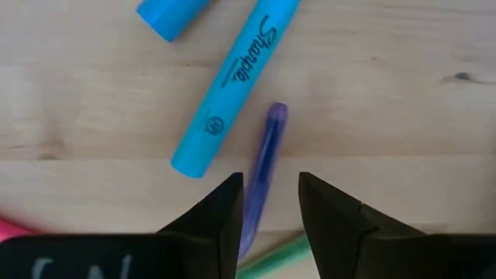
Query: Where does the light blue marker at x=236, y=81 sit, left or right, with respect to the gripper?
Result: Left
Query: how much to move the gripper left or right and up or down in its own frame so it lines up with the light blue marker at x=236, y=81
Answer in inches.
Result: 0.6in left; 1.7in up
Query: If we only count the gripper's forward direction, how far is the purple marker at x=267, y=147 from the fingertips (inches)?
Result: Approximately 1.2in
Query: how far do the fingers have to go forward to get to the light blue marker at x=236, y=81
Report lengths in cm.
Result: Approximately 2.0cm
